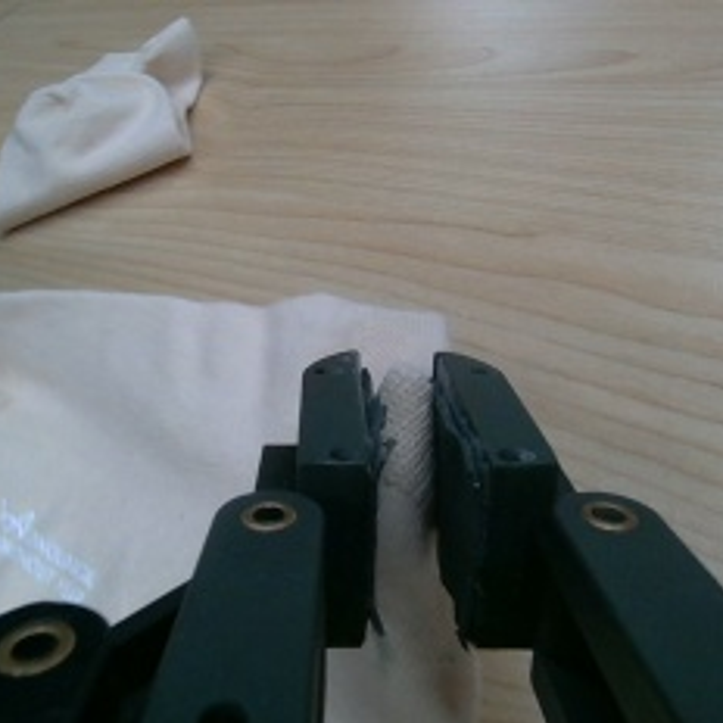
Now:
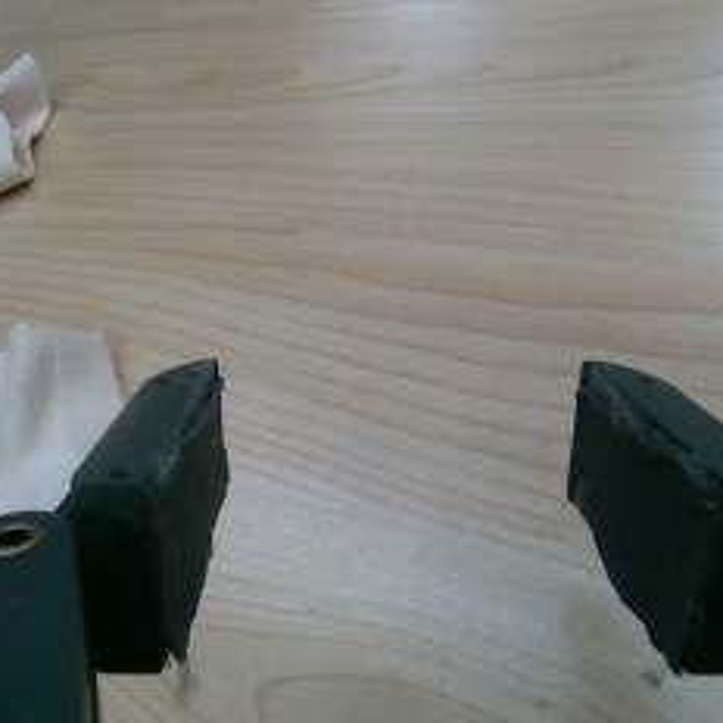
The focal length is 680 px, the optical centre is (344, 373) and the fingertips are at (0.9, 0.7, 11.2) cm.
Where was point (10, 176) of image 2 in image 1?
[172, 149]
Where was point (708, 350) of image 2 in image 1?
out of view
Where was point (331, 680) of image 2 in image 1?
out of view
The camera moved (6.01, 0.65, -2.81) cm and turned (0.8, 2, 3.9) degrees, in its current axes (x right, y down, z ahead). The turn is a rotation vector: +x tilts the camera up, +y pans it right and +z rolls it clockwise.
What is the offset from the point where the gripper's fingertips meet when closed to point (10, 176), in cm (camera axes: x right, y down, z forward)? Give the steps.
Match in image 1: (172, 149)
Lens distortion: small
Corrected for the turn = (172, 149) rotated by (-0.8, -2, -3.9) degrees = (133, 170)
Parallax in x = 133 - 10 = 123 px
Pixels from centre = 133 - 344 = -211 px
Depth = (focal length · move right - pixels from centre · move ahead) / parallax = (680 · 6.01 - (-211) · (-2.81)) / 123 = (4086.8 - 592.91) / 123 = 3493.89 / 123 = 28.4 cm
Right of the camera = (x - centre x) · depth / focal length = (10 - 344) · 28.4 / 680 = -13.9 cm
Down from the camera = (y - centre y) · depth / focal length = (176 - 373) · 28.4 / 680 = -8.2 cm
Offset = (right, down, depth) - fingertips = (-13.9, -8.2, 28.4) - (0.9, 0.7, 11.2) = (-14.8, -8.9, 17.2) cm
Between the fingers? no
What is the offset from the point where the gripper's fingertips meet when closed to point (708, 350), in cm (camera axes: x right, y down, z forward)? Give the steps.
Match in image 1: out of view, so can't triangulate
Depth by eye ≈ 15.5 cm
Right of the camera = (x - centre x) · depth / focal length = (708 - 344) · 15.5 / 680 = 8.3 cm
Down from the camera = (y - centre y) · depth / focal length = (350 - 373) · 15.5 / 680 = -0.5 cm
Offset = (right, down, depth) - fingertips = (8.3, -0.5, 15.5) - (0.9, 0.7, 11.2) = (7.4, -1.2, 4.3) cm
Between the fingers? no
